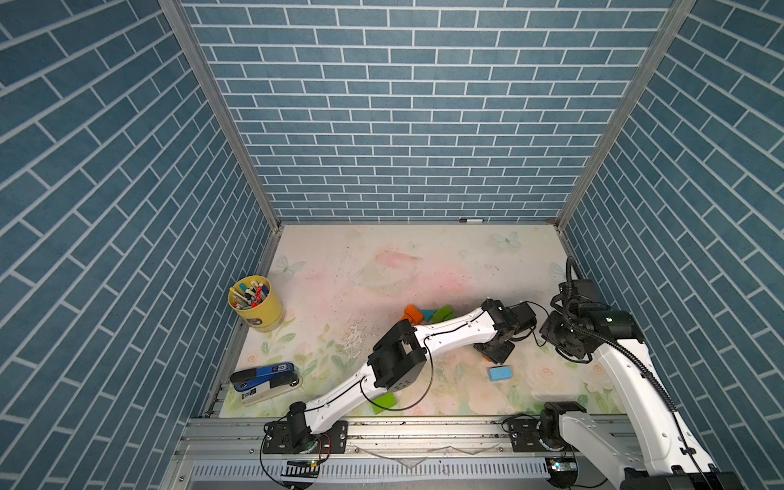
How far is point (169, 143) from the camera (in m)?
0.716
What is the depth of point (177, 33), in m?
0.736
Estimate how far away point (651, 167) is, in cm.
81.6
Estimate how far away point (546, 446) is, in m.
0.729
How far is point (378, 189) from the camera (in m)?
1.147
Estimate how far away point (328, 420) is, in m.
0.629
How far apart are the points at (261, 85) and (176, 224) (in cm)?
45.4
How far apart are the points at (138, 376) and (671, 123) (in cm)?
136.7
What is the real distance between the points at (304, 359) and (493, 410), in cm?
54.7
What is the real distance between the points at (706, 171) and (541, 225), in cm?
60.0
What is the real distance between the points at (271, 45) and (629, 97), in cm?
100.1
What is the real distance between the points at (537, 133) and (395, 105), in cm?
46.7
